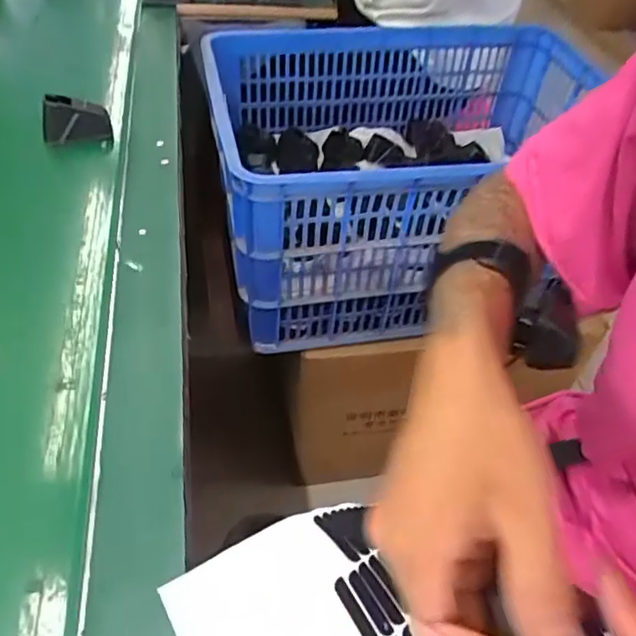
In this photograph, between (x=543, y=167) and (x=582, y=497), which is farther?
(x=582, y=497)

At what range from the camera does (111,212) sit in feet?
1.711

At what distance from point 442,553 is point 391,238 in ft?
1.723

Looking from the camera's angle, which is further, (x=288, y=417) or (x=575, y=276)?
(x=288, y=417)

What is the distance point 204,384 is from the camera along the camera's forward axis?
1.034 metres

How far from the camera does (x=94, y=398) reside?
1.315ft

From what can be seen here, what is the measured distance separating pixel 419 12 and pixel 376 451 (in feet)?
2.508

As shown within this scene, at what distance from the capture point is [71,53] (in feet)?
4.807

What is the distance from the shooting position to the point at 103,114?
0.599 meters

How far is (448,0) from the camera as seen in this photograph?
38.03 inches

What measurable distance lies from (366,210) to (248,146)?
12.48 inches

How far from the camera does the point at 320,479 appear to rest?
1.110 meters

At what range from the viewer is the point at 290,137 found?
3.092 feet

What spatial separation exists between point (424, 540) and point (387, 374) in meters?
0.642

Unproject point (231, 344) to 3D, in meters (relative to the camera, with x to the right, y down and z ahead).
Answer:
(-0.196, 0.060, 1.311)

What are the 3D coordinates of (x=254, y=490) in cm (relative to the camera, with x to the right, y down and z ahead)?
(-11.7, 31.9, 106.8)

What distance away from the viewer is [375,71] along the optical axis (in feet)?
3.029

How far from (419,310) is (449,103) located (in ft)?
1.296

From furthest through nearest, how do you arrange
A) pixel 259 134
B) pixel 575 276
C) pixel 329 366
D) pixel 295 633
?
pixel 259 134, pixel 329 366, pixel 575 276, pixel 295 633

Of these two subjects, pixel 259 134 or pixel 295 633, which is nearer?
pixel 295 633

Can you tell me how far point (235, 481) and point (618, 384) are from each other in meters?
0.802

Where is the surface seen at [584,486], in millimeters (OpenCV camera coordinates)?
(205, 130, 446)

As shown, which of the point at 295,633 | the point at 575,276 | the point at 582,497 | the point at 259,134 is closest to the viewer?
the point at 295,633
